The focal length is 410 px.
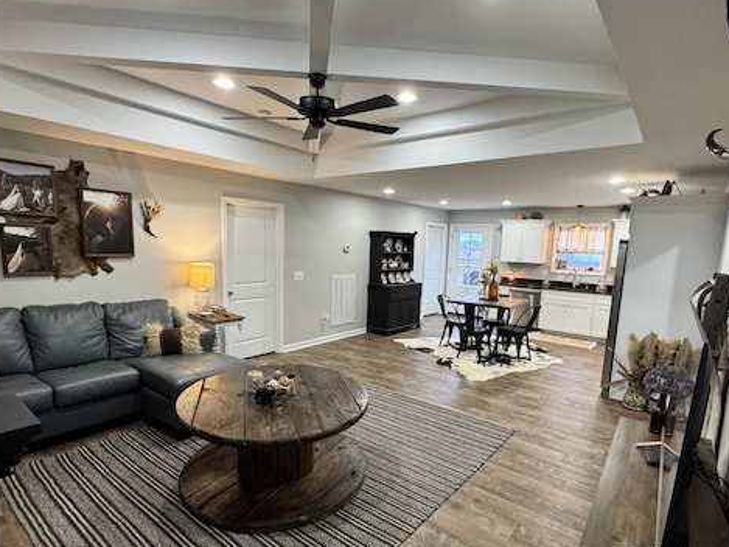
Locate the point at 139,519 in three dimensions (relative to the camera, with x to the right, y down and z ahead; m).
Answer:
(-1.25, 1.37, 2.20)

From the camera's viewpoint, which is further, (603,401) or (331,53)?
(603,401)

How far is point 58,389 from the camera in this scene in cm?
297

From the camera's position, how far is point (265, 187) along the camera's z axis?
5495mm

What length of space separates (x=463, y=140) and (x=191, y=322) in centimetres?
320

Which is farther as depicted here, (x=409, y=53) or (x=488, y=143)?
(x=488, y=143)

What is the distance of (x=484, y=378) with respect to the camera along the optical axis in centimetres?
475

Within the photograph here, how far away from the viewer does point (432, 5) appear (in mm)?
2136

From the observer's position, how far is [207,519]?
7.04ft

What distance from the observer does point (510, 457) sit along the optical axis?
2.95 m

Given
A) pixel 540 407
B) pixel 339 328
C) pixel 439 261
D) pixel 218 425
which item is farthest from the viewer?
pixel 439 261

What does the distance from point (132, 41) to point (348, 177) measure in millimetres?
2897

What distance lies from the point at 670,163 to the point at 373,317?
184 inches

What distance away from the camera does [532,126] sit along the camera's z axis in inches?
137

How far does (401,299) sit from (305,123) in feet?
12.1

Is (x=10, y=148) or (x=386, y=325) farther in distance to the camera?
(x=386, y=325)

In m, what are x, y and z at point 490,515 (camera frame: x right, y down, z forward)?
(0.75, 1.44, 2.29)

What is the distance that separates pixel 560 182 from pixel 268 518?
4682 mm

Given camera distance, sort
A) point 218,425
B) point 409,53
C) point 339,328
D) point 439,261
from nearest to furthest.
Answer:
point 218,425 < point 409,53 < point 339,328 < point 439,261

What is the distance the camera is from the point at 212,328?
424cm

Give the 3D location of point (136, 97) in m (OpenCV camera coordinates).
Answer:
(-1.85, -1.42, 3.50)

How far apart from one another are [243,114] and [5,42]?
184 centimetres

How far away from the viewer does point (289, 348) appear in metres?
5.88
